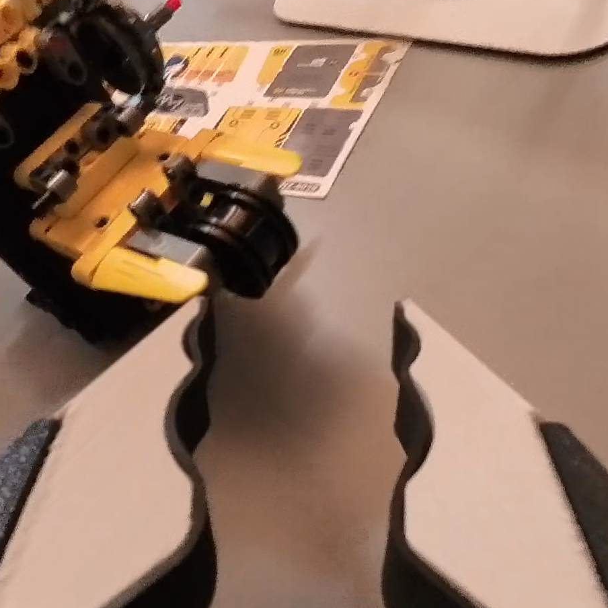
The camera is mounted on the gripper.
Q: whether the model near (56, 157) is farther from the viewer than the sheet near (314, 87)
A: no
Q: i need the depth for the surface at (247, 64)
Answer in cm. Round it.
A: 36 centimetres
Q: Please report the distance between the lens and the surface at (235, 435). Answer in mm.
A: 199 millimetres
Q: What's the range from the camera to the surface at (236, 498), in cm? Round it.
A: 18 centimetres
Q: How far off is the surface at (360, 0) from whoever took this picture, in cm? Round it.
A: 36 centimetres
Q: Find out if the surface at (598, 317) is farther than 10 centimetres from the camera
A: yes
